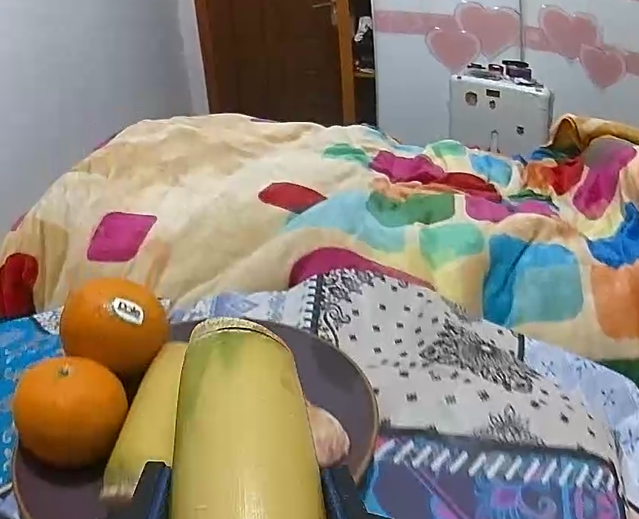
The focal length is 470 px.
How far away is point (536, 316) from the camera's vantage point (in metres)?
0.451

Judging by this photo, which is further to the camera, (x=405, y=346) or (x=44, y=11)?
(x=44, y=11)

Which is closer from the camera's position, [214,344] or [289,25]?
[214,344]

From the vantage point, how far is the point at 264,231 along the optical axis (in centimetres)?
56.2

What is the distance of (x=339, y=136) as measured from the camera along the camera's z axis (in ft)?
3.050

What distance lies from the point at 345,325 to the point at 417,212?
295 mm

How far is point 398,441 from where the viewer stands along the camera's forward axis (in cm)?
23.4

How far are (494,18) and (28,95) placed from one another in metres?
1.790

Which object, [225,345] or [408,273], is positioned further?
[408,273]

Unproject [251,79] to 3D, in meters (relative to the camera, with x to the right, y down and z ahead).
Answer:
(-0.350, -1.054, 2.601)

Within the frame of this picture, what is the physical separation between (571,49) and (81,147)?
2044mm

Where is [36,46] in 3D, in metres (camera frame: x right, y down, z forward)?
(-0.986, -0.866, 1.428)

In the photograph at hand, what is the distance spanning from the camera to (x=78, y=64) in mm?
1683

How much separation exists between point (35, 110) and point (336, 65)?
1.557m

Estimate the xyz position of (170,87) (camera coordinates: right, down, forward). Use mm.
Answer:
(-777, -992, 2456)

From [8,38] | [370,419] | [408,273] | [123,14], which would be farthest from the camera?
[123,14]

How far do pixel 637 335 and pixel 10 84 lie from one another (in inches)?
70.47

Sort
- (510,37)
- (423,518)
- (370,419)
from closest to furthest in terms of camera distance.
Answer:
1. (423,518)
2. (370,419)
3. (510,37)

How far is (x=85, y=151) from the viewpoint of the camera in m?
1.786

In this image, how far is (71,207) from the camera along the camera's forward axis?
665mm

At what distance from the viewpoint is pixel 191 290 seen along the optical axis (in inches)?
19.94

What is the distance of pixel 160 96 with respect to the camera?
7.706 ft

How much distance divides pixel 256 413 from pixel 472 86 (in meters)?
1.661
